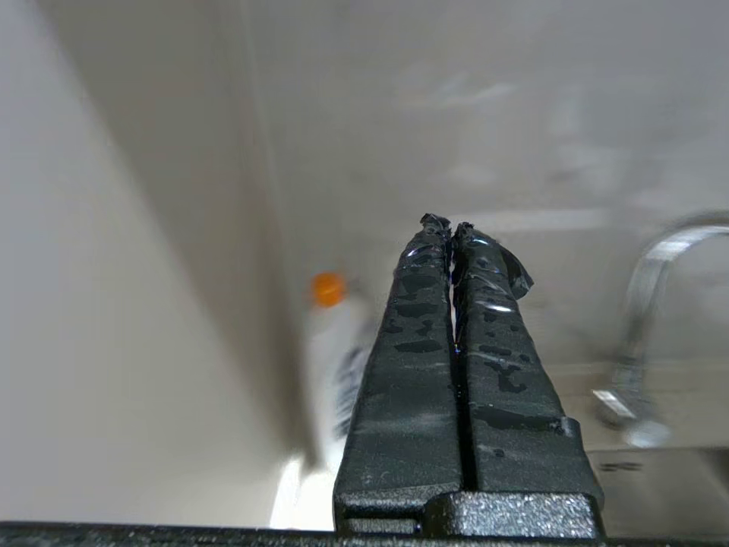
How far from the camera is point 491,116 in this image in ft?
1.67

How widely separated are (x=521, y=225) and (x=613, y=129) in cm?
14.1

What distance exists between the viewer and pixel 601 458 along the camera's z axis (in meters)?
0.60

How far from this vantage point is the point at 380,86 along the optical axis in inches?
19.65

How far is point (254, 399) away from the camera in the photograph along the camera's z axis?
21.06 inches

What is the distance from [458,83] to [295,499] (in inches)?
20.18

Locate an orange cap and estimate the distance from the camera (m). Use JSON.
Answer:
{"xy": [327, 289], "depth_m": 0.482}

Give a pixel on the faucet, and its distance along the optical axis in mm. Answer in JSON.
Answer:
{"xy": [728, 226], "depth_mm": 439}

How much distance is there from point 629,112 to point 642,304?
0.21 meters

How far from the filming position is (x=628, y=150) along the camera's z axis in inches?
20.80

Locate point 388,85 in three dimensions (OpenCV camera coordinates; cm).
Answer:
(2.6, -18.8, 49.8)

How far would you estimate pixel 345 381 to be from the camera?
0.52 metres

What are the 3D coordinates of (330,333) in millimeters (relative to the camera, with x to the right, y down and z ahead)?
(-30, 59, 489)

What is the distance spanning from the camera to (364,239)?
0.59 meters

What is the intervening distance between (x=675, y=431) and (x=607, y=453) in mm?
97

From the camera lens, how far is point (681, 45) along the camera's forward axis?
477 millimetres
